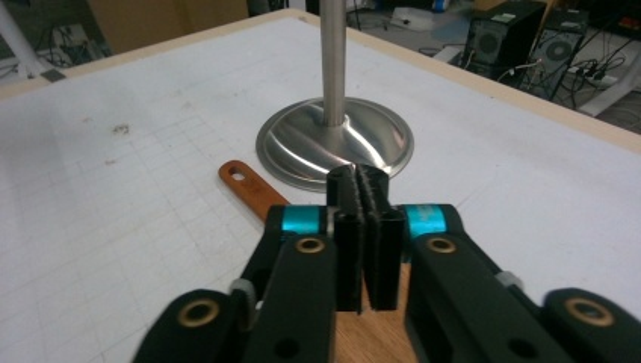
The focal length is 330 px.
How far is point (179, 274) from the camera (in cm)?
21.6
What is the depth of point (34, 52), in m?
1.799
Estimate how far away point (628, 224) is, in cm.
22.5
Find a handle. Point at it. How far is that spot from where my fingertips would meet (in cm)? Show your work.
Where the fingertips would meet: at (346, 206), depth ~ 11.2 cm
Handle: at (247, 182), depth ~ 26.7 cm
Forward = object depth - fingertip depth = 26.7 - 11.2 = 15.5 cm
Right of the fingertips ~ -6.8 cm
Down from the fingertips ~ -0.8 cm
Total distance = sqrt(forward**2 + right**2 + down**2) = sqrt(15.5**2 + (-6.8)**2 + (-0.8)**2) = 16.9 cm
